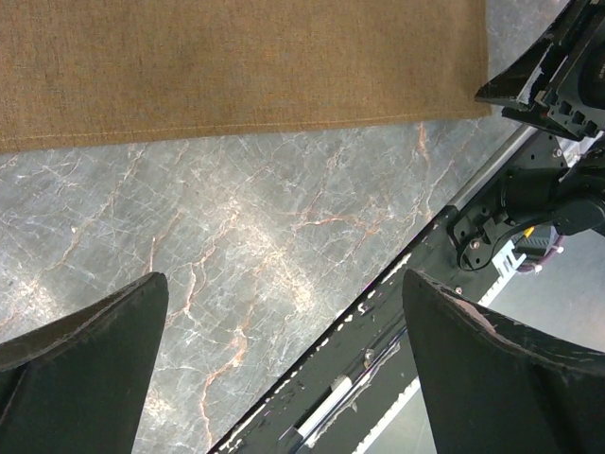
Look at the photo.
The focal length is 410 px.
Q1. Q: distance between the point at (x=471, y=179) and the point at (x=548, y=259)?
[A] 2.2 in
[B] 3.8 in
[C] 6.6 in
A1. [C]

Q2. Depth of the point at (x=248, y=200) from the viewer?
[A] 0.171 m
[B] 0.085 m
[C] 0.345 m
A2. [C]

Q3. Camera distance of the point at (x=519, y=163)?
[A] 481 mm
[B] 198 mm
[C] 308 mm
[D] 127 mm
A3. [A]

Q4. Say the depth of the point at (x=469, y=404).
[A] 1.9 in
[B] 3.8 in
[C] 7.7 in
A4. [B]

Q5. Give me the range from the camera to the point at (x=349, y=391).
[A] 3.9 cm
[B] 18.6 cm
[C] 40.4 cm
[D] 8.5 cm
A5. [C]

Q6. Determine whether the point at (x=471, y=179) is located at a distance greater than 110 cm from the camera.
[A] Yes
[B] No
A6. [B]

